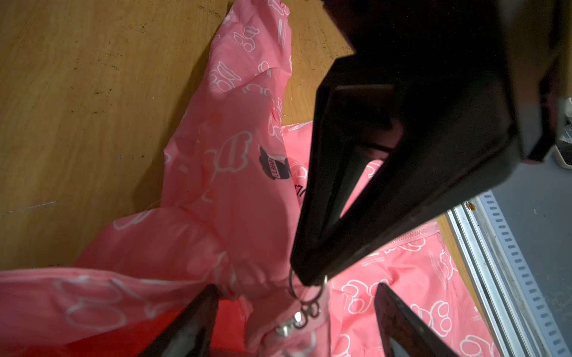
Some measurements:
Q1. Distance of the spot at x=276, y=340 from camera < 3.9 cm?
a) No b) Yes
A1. a

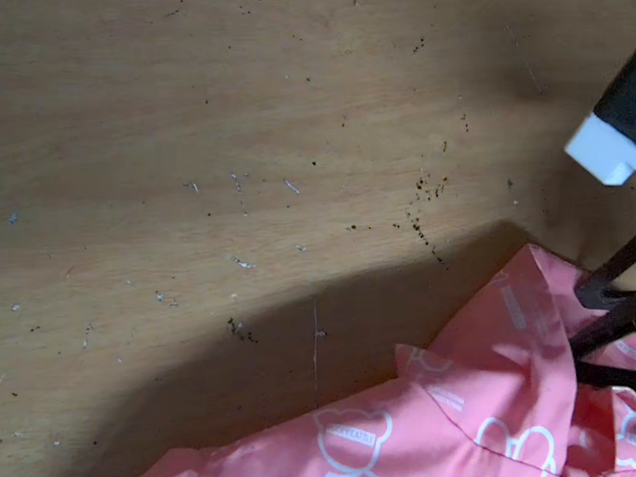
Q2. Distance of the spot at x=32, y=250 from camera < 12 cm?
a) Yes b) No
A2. b

